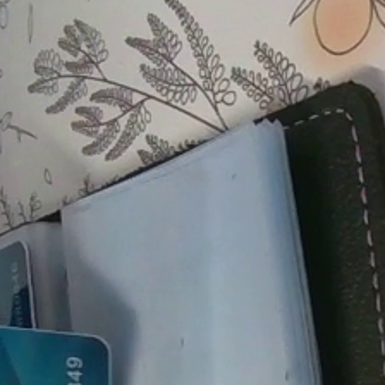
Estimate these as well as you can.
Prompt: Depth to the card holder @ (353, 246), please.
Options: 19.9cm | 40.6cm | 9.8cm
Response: 9.8cm

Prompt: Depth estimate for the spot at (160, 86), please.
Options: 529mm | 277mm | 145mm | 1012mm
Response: 145mm

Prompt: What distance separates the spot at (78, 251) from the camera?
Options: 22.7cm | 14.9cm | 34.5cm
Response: 14.9cm

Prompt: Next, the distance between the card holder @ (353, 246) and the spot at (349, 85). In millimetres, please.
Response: 23mm

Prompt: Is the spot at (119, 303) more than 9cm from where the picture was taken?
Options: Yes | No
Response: Yes

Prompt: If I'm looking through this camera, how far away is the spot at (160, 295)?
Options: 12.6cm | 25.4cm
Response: 12.6cm

